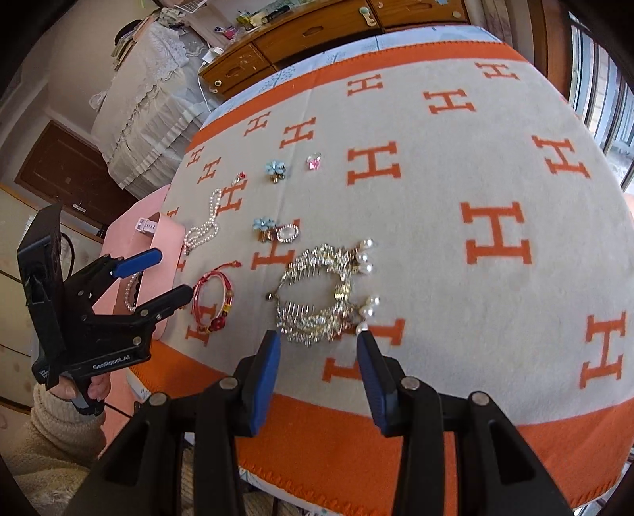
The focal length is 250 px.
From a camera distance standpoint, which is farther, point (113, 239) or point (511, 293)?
point (113, 239)

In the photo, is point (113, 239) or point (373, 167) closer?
point (373, 167)

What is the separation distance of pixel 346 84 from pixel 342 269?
10.38 inches

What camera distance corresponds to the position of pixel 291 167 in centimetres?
24.3

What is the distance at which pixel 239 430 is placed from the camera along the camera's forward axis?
2.25 inches

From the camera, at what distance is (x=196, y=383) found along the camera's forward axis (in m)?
0.202

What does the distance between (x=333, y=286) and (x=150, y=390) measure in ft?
0.999

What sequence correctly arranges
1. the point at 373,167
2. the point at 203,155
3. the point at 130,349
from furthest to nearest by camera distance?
1. the point at 203,155
2. the point at 373,167
3. the point at 130,349

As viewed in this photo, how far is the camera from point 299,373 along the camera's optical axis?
15.6 cm

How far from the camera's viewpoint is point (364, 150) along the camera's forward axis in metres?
0.203

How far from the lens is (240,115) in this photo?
0.391 m

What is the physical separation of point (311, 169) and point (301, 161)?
2.3 cm

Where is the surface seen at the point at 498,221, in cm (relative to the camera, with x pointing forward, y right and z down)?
(12.7, 12.0, -2.6)

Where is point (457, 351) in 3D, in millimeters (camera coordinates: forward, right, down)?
(115, 80, 52)

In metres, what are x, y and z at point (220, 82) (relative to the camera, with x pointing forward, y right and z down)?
(0.898, -0.468, -0.873)

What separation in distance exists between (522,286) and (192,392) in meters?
0.298

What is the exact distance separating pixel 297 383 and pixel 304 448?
0.166 ft

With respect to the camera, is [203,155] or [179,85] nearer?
[203,155]

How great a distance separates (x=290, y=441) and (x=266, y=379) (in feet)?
0.339

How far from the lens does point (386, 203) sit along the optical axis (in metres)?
0.173

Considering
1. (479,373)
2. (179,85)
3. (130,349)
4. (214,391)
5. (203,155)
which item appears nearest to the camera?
(214,391)

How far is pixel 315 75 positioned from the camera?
1.049 ft

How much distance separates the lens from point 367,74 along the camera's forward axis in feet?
0.839
